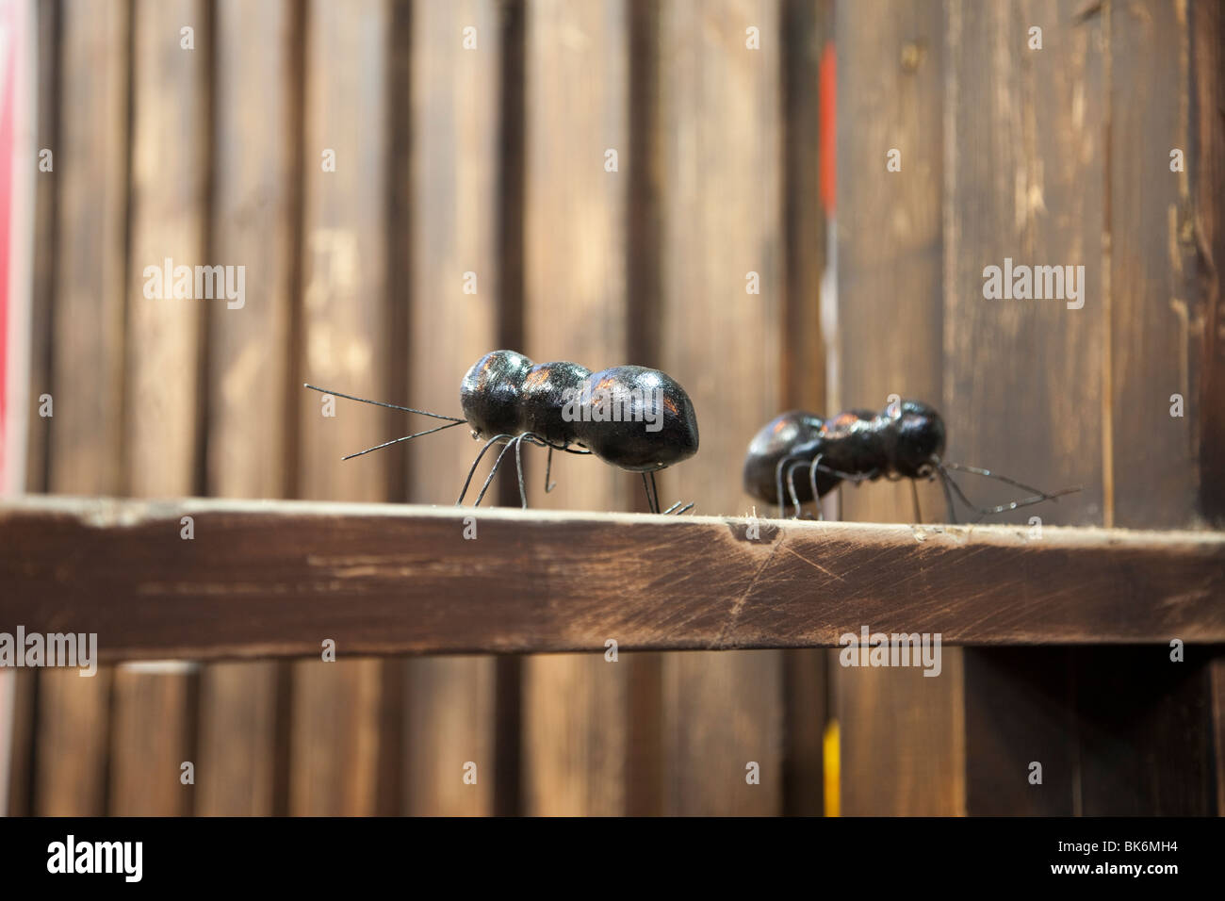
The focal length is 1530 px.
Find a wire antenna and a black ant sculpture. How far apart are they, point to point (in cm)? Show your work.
Wire antenna: pixel (383, 403), depth: about 68.4 cm
Black ant sculpture: pixel (566, 417), depth: about 65.3 cm
Difference in the image plane: about 8.3 cm
Depth difference = 68.4 - 65.3 = 3.1 cm
Distance = sqrt(difference in the image plane^2 + depth difference^2) = sqrt(8.3^2 + 3.1^2) = 8.9 cm
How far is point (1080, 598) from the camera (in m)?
0.602
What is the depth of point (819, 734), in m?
0.947
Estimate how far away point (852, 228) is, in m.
0.905
